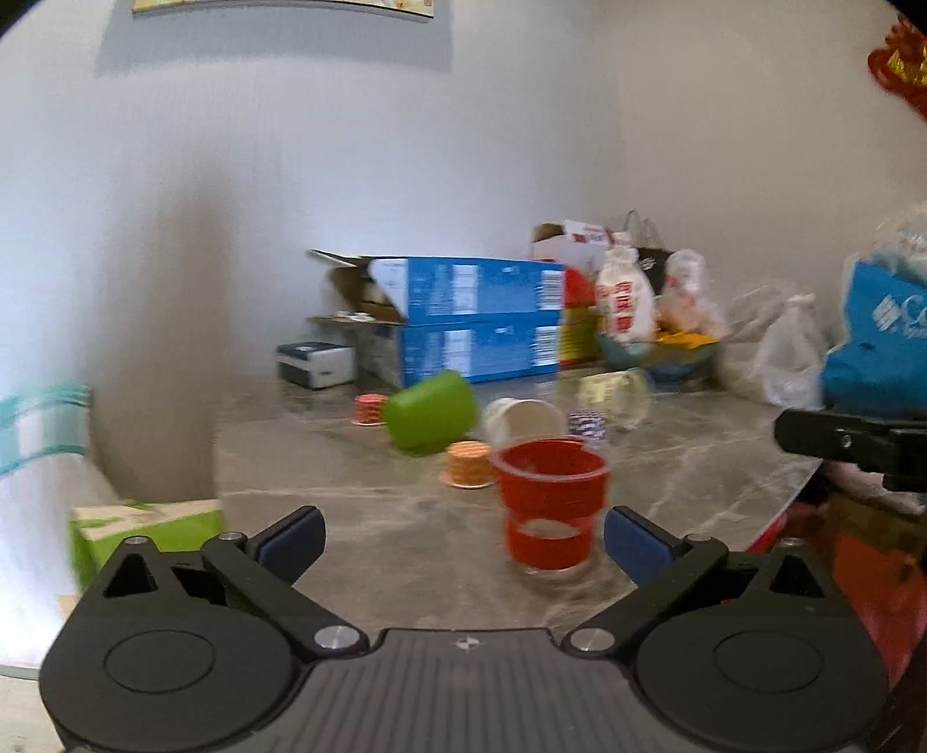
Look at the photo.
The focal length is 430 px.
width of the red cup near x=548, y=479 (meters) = 0.056
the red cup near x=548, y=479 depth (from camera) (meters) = 0.227
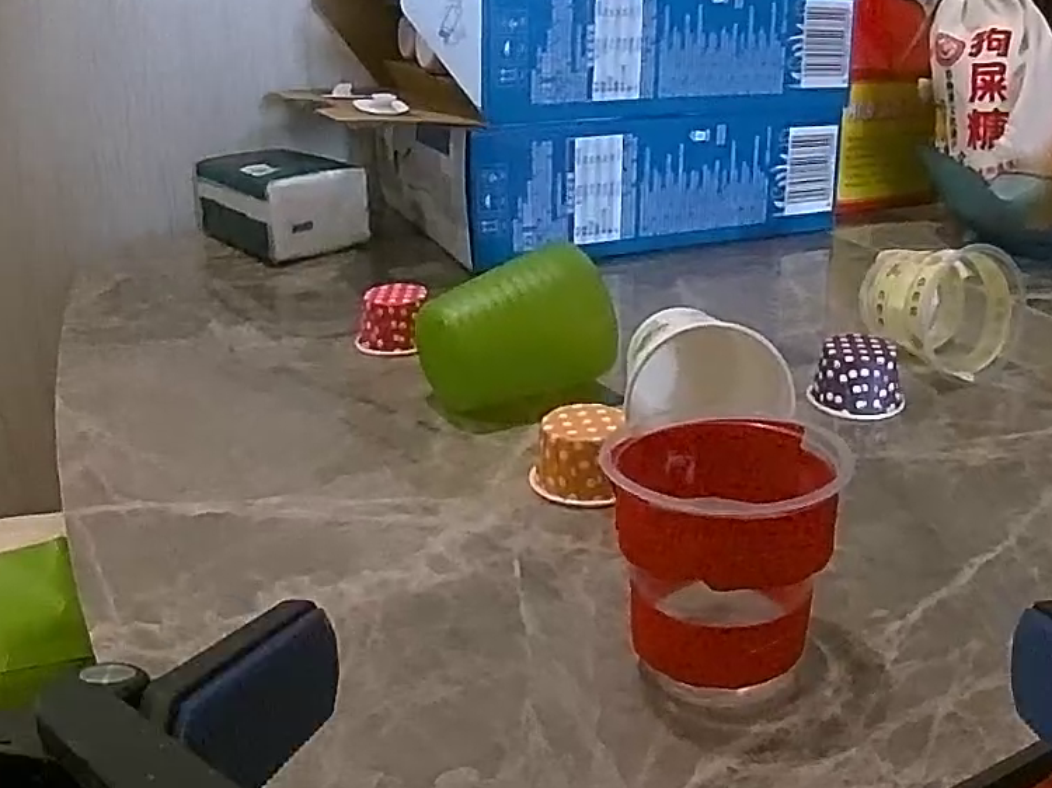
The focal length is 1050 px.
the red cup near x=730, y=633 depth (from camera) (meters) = 0.299
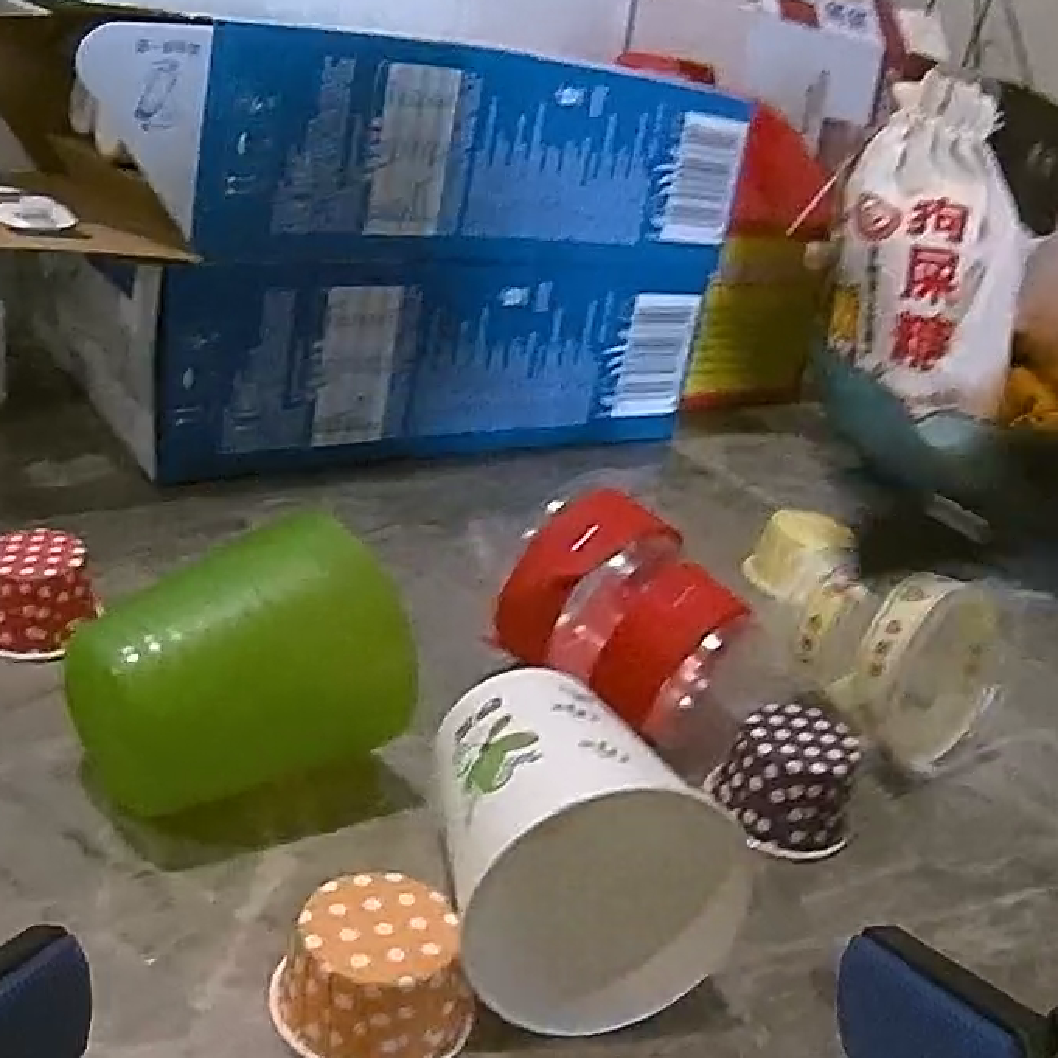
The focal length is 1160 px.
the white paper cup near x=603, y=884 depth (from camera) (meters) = 0.252
